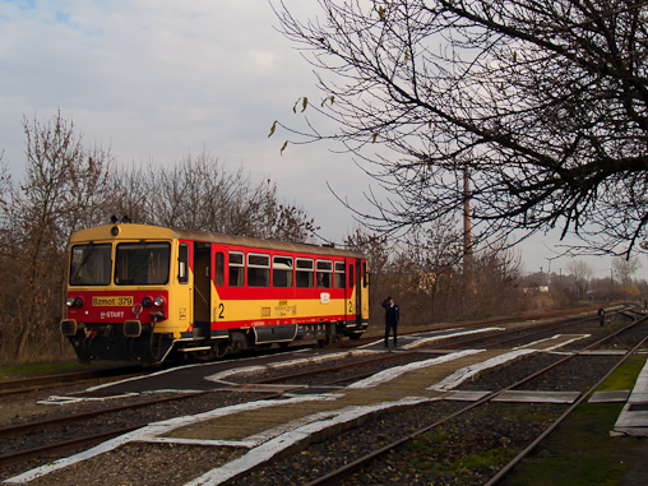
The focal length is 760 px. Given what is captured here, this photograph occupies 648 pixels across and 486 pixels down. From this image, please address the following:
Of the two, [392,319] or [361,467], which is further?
[392,319]

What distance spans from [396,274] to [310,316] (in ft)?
57.2

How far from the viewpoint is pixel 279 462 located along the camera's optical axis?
7351mm

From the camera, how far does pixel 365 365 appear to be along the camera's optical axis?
1677cm

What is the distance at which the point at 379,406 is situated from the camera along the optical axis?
10.3m

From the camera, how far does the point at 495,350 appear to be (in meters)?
19.7

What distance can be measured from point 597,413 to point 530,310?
53.7m

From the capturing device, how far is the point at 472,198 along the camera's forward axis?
6745mm

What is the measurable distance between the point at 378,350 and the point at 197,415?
38.5 ft

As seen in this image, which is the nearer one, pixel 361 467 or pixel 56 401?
pixel 361 467

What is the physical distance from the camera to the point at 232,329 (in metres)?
18.1

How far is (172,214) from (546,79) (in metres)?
29.3

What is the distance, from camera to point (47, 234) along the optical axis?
71.5 feet

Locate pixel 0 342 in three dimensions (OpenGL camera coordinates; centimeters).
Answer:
(-921, -283, -2261)

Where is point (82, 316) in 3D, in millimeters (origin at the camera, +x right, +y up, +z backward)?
(-5102, -1557, -16602)

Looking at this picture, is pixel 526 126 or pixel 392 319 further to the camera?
pixel 392 319

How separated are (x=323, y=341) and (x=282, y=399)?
13.3 metres

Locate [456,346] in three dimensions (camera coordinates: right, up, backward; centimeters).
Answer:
(392, -306, -2236)

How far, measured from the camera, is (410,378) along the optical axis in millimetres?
13937

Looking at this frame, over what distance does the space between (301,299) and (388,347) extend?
114 inches

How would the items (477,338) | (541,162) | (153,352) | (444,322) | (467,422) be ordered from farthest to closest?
1. (444,322)
2. (477,338)
3. (153,352)
4. (467,422)
5. (541,162)

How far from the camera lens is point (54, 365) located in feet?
60.2

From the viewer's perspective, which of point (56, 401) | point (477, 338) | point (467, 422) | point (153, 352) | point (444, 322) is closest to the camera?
point (467, 422)
